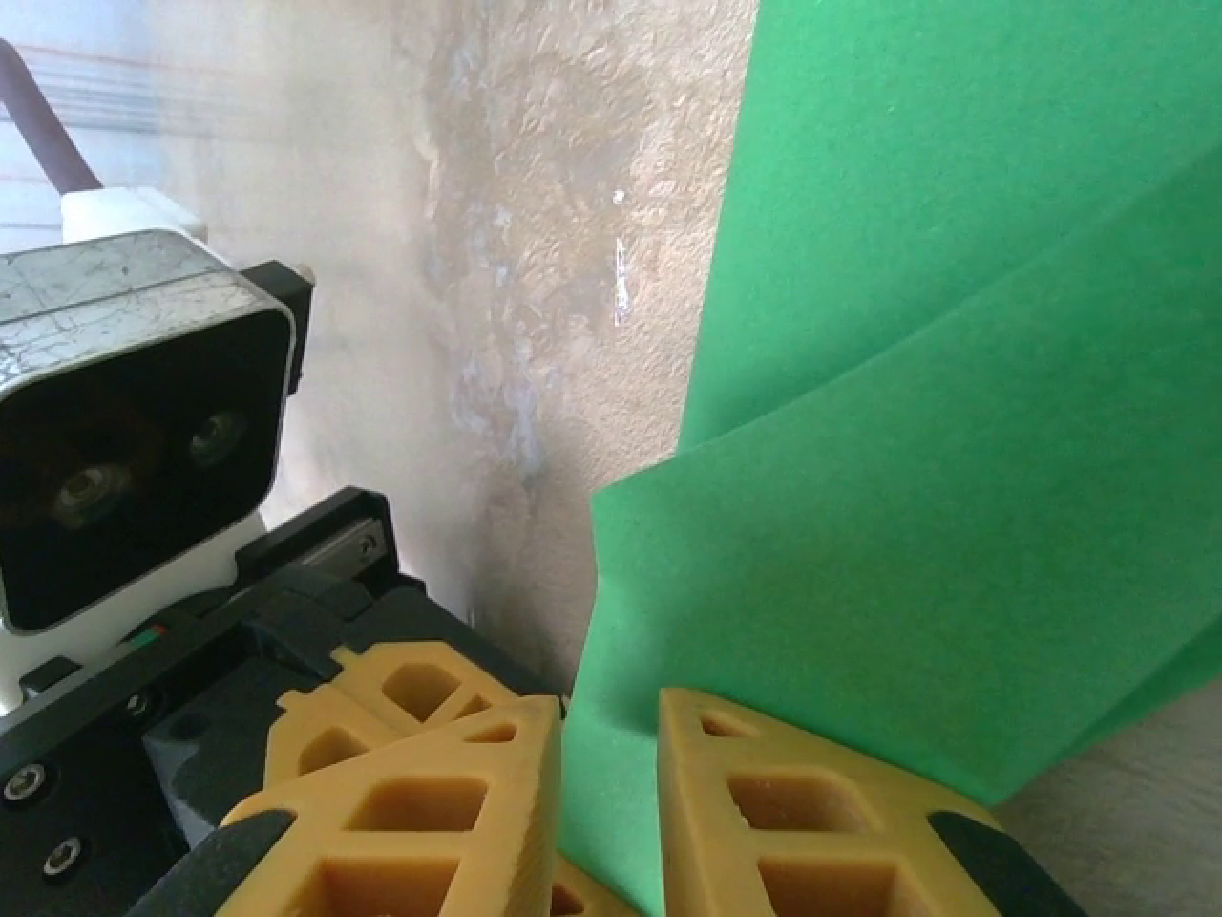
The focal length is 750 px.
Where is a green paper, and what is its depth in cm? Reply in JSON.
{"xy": [948, 554], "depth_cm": 6.3}
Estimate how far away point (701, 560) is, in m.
0.083
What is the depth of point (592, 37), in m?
0.108
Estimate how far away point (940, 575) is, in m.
0.064
